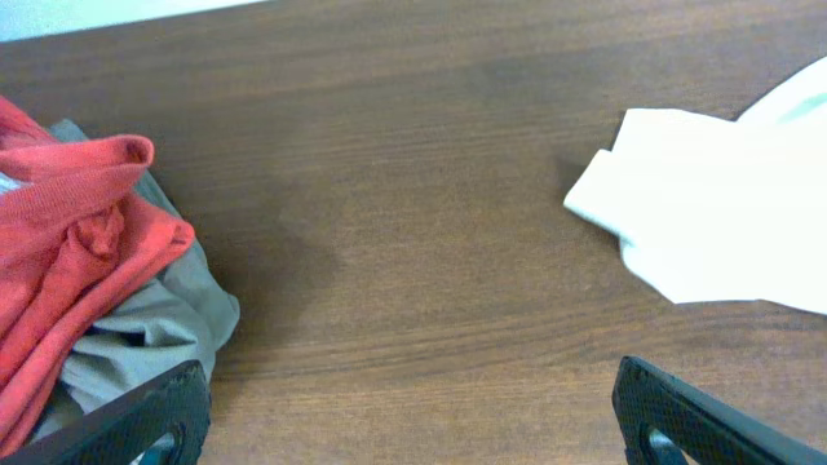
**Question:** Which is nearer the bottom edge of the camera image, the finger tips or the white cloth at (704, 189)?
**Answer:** the finger tips

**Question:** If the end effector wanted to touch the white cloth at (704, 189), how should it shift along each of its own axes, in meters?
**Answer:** 0.214 to the right / 0.034 down / 0.221 forward

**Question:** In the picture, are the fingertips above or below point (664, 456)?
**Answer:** above

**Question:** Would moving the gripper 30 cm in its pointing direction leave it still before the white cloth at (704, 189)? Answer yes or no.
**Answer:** no

